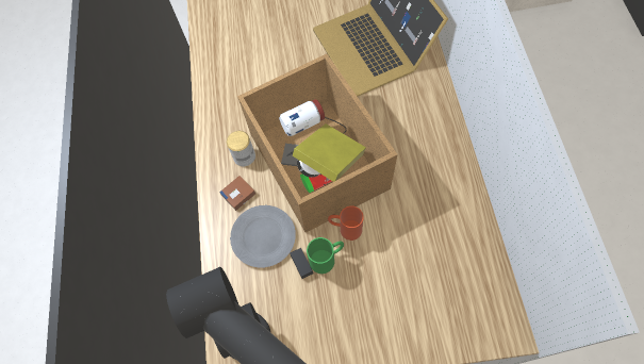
Checking: how far is the can @ (241,148) from my camera right now? Measure in metres. Just the number.
Answer: 1.47
Which is further off, the spot at (244,327) or the plate @ (262,236)?
Answer: plate @ (262,236)
What's the depth to the spot at (230,236)? Measure in metres. Just the number.
Answer: 1.44
is the camera less than 3 metres away from the mug @ (350,219)
Answer: Yes
Any idea how far the spot at (349,301) is from the spot at (230,236)? Measure in metres. Just the number.
Answer: 0.41
